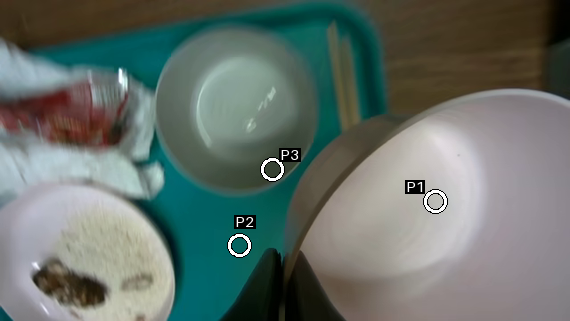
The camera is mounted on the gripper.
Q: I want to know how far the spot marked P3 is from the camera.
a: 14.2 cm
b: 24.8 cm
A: b
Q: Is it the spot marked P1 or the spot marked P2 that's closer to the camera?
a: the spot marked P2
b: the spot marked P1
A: b
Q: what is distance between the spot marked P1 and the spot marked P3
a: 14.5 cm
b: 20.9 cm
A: a
